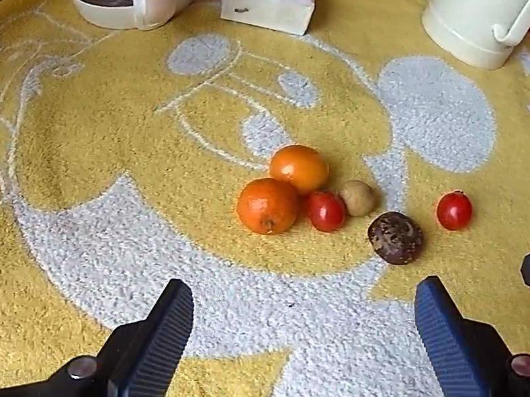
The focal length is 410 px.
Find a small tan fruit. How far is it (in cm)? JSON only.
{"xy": [359, 197], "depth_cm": 29.4}
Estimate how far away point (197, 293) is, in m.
0.252
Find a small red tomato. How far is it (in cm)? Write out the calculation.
Position in the image: (327, 211)
Endpoints: (305, 212), (347, 212)
Apparent size = 347 − 305 = 42 px
True size ≈ 2.9 cm
Depth = focal length × true size / apparent size = 410 × 2.9 / 42 = 28.3 cm
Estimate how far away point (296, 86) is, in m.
0.362
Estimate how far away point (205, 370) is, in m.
0.225
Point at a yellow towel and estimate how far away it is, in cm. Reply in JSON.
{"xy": [94, 164], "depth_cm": 28.2}
